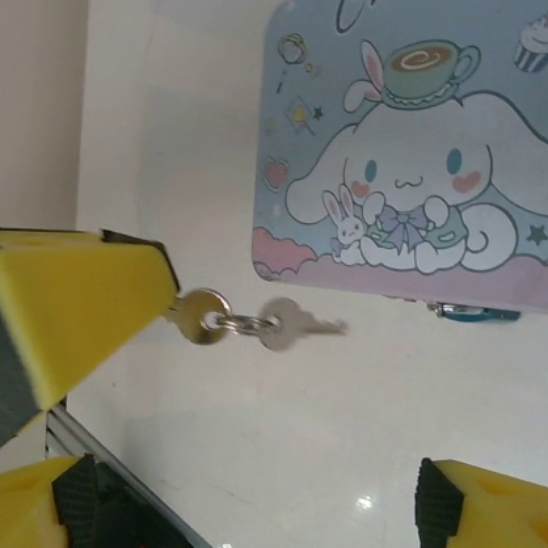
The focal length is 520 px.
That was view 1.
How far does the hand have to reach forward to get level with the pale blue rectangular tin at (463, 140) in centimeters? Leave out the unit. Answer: 10.1
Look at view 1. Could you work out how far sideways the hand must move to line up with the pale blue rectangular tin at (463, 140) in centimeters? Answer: 6.6 to the right
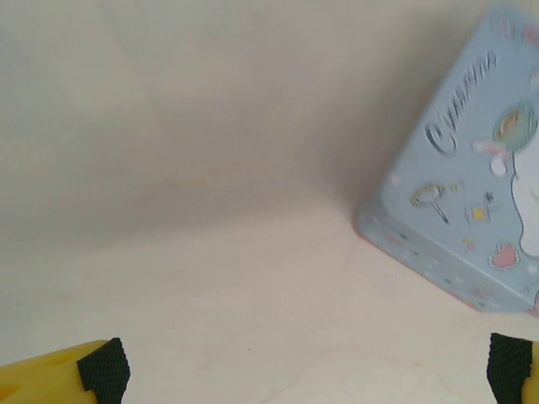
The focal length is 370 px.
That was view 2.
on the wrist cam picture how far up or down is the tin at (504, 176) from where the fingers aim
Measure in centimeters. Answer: 0.3 up
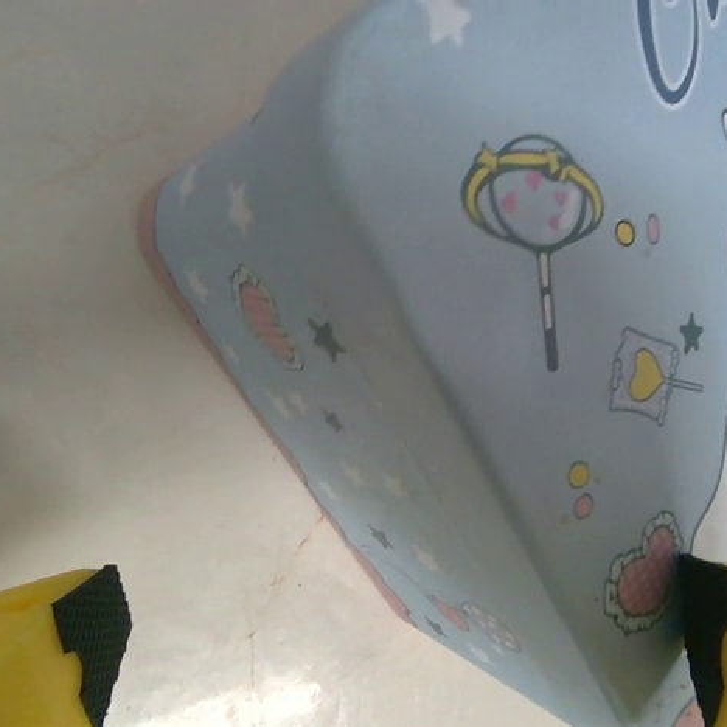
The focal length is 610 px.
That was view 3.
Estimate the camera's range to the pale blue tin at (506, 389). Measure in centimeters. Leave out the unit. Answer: 6.9
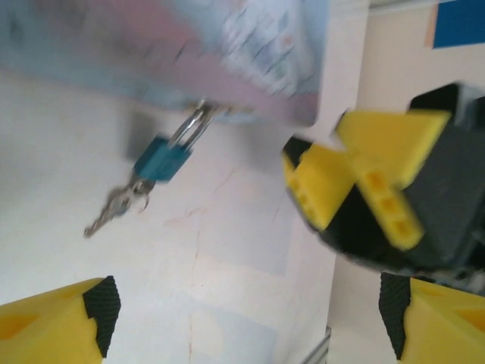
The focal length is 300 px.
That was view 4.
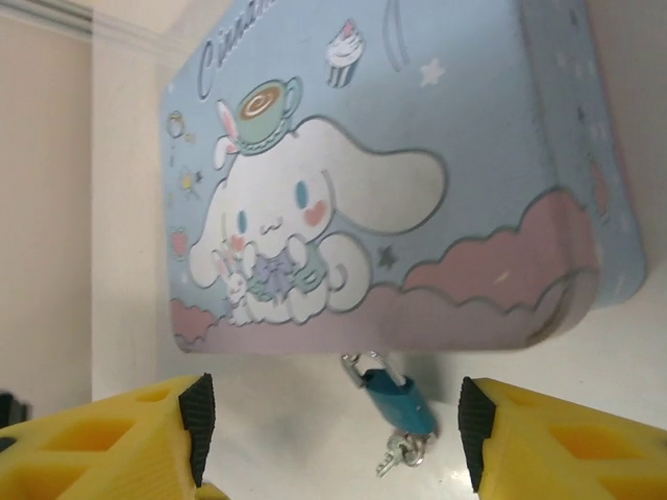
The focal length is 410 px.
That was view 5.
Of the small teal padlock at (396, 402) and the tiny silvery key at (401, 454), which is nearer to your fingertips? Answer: small teal padlock
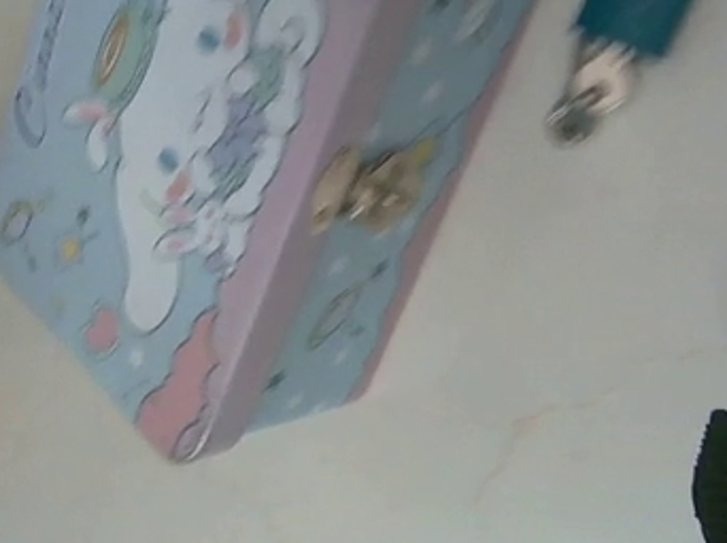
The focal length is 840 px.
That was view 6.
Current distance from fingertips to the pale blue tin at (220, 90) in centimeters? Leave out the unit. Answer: 12.9
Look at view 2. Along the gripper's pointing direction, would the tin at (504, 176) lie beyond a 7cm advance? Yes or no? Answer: yes
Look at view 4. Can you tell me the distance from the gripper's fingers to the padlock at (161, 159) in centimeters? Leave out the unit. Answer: 9.3
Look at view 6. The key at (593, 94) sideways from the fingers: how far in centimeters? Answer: 8.2 to the right
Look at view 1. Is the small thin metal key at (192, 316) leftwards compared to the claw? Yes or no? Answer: yes
